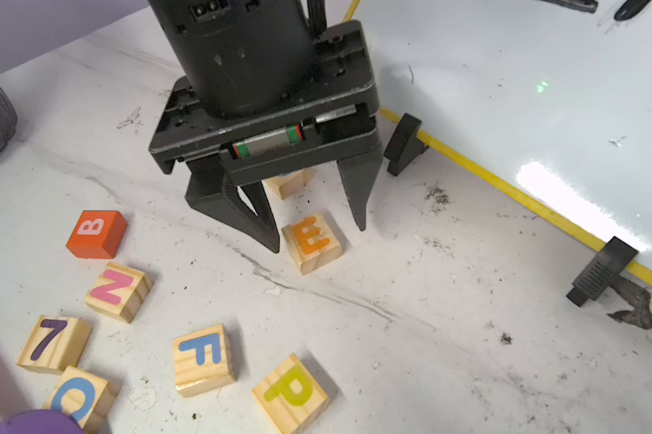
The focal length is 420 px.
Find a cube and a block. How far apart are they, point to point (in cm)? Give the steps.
Cube: pixel (58, 338), depth ≈ 25.2 cm
Block: pixel (290, 394), depth ≈ 21.7 cm
Gap in the image plane ≈ 14.3 cm
Depth gap = 25.2 - 21.7 = 3.5 cm
Distance = √(gap in the image plane² + depth gap²) = √(14.3² + 3.5²) = 14.7 cm
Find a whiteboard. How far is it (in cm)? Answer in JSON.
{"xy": [608, 113], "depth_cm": 22.4}
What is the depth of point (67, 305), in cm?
28.2
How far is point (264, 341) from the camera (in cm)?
25.0
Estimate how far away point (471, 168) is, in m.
0.27
